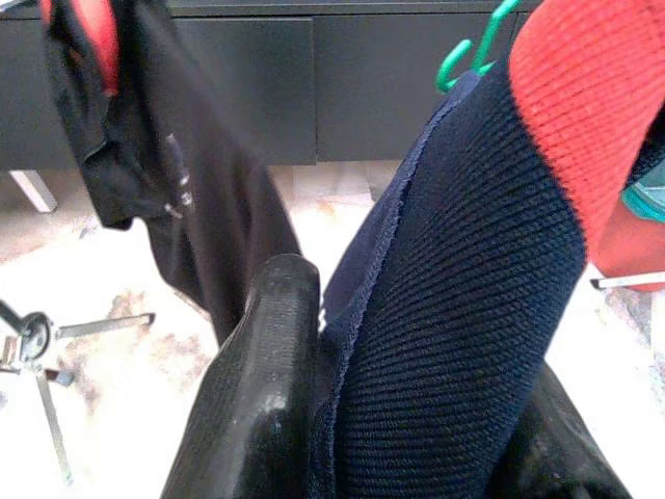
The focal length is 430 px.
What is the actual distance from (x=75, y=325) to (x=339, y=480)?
0.848 meters

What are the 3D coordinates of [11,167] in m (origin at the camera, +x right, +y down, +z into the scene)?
(-0.727, -0.177, 0.922)

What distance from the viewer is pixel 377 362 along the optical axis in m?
0.062

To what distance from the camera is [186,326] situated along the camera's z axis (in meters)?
0.939

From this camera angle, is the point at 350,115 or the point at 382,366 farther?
the point at 350,115

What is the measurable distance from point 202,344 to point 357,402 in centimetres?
92.0

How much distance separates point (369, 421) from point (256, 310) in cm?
2.4

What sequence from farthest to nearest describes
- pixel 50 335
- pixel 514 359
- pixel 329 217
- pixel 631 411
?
pixel 329 217
pixel 631 411
pixel 50 335
pixel 514 359

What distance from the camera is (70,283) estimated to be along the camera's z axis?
1.017 meters

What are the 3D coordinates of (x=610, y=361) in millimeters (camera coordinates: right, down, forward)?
(591, 248, 904)

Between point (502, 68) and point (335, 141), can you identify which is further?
point (335, 141)

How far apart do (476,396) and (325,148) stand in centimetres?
91.4

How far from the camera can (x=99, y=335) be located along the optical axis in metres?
0.918

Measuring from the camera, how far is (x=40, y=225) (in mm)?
1156

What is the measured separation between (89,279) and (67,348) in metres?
0.191

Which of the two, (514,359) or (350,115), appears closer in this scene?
(514,359)

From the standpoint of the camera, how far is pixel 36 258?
107.6 centimetres

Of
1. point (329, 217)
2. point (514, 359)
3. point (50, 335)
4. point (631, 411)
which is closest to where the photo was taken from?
point (514, 359)

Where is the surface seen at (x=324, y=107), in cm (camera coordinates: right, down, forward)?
(-2.8, -28.9, 86.2)

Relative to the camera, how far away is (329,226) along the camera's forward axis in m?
1.169

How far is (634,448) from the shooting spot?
2.573ft

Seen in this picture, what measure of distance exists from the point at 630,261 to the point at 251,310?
1079 millimetres

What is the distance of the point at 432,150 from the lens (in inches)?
2.72
